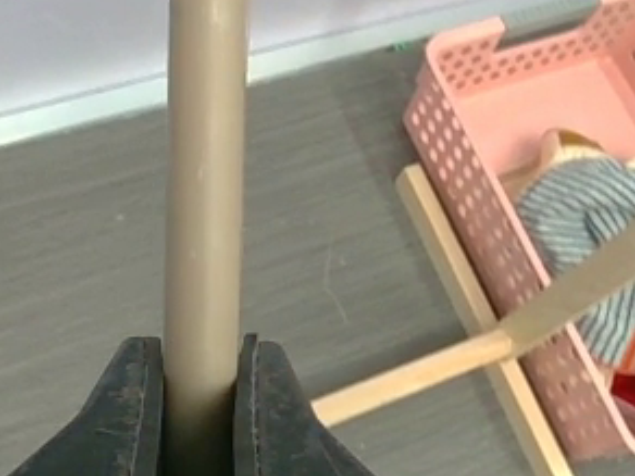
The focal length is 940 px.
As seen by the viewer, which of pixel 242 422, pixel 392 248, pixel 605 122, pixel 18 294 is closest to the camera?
pixel 242 422

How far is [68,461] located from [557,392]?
557 mm

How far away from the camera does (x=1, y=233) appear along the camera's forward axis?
0.596 meters

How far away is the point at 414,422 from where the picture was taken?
61.5 centimetres

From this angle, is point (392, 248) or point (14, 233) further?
point (392, 248)

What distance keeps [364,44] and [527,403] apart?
291 millimetres

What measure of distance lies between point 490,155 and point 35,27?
0.334 metres

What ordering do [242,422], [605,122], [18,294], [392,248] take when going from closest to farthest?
[242,422], [18,294], [392,248], [605,122]

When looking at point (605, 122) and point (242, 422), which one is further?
point (605, 122)

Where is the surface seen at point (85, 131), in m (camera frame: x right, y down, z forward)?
(-0.162, -0.074, 0.640)

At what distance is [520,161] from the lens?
70.9 cm

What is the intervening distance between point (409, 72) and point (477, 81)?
51mm

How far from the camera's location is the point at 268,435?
10.0 centimetres

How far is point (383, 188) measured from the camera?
0.678 m

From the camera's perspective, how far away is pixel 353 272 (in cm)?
64.6

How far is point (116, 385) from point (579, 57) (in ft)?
2.247

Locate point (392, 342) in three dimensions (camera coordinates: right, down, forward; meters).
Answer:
(0.047, 0.069, 0.633)

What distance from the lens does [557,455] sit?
23.90 inches

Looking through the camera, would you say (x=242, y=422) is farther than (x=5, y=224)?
No

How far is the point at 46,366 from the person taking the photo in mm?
570

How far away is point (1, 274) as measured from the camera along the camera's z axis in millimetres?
585

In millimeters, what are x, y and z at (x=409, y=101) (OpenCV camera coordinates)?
(62, -95, 670)

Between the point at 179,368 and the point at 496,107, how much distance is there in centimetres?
63.1
